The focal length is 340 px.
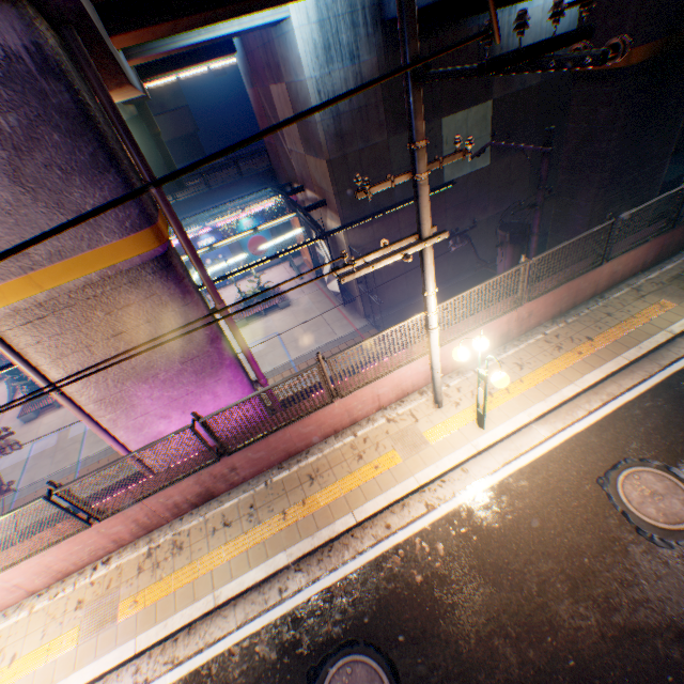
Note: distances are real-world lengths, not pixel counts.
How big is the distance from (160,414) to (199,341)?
2.03 metres

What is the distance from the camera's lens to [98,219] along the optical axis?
17.4ft

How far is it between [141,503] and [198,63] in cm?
2438

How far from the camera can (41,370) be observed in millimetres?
6277

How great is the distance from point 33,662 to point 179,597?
256cm

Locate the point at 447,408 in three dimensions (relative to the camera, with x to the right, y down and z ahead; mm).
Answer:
(2388, 1515, 7758)

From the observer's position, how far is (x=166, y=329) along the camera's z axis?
264 inches

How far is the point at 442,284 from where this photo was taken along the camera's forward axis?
21828 millimetres

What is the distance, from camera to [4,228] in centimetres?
491

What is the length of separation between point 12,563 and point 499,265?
1413cm

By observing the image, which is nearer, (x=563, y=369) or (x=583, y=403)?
(x=583, y=403)

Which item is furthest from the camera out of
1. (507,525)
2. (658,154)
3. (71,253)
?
(658,154)

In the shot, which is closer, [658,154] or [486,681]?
[486,681]

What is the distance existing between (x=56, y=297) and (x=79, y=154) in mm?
2332

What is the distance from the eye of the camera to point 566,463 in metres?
6.49

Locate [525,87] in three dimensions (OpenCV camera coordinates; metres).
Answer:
(9.30, -12.94, 17.36)

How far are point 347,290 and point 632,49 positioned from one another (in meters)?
15.4

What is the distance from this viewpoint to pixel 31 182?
477cm

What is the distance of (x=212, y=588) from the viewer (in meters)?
6.09

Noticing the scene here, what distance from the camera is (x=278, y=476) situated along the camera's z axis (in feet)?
24.5

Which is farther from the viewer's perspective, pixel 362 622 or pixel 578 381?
pixel 578 381

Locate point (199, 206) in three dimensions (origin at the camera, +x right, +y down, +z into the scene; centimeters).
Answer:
(-1038, -984, 2489)

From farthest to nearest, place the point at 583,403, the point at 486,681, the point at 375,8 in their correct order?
1. the point at 375,8
2. the point at 583,403
3. the point at 486,681
